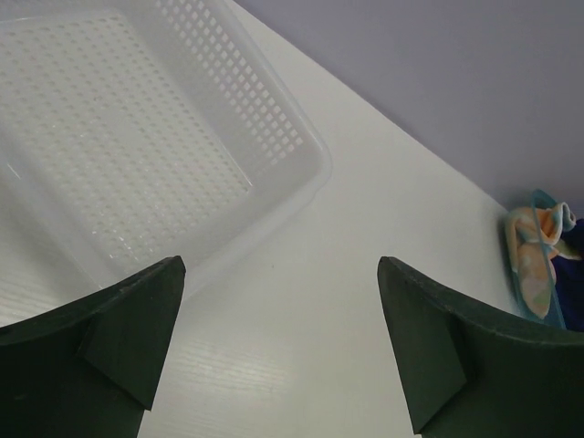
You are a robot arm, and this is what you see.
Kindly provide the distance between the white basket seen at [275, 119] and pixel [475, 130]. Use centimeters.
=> 46.2 cm
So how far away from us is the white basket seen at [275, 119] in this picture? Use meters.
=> 0.400 m
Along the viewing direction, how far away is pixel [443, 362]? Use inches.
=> 3.4 in
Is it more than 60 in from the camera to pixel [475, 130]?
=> no
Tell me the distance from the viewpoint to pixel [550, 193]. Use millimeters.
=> 770 mm
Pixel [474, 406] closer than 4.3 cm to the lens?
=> no
